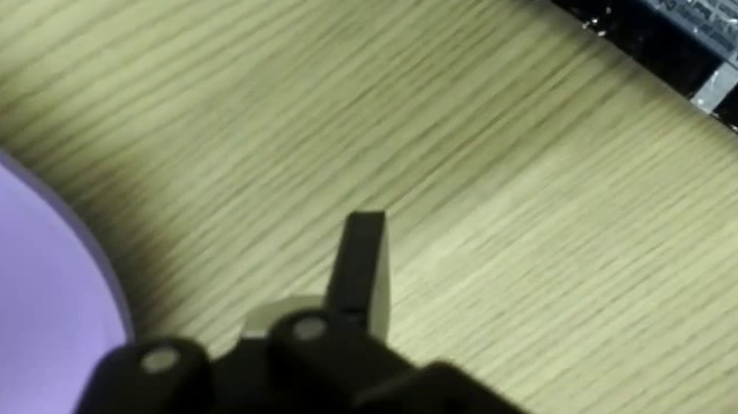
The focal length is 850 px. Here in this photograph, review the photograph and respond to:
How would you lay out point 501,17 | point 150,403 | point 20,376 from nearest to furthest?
point 150,403 < point 501,17 < point 20,376

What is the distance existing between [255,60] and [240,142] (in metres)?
0.022

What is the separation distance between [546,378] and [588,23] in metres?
0.101

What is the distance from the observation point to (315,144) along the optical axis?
22.8cm

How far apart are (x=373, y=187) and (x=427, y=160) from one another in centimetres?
1.6

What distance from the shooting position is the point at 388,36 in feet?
0.726

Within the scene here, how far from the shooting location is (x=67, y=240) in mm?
214

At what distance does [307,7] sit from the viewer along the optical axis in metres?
0.221

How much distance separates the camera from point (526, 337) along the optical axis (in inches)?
9.34

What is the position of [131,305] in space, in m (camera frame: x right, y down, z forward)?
(-0.064, 0.027, 0.242)

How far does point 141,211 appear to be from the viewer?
235 millimetres

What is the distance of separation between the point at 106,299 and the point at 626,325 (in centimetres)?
13.8

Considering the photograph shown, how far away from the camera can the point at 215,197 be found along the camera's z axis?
0.764ft

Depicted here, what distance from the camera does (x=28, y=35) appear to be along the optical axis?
226mm

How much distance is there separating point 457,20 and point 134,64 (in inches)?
3.35

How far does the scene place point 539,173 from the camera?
227 millimetres

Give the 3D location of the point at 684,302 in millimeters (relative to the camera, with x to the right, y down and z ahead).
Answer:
(89, 27, 233)

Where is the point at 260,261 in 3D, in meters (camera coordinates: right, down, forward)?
(-0.029, 0.015, 0.236)

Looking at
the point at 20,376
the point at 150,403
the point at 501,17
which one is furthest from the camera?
the point at 20,376

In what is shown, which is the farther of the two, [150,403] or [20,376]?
[20,376]

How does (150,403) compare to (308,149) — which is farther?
(308,149)

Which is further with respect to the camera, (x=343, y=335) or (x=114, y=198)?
(x=114, y=198)
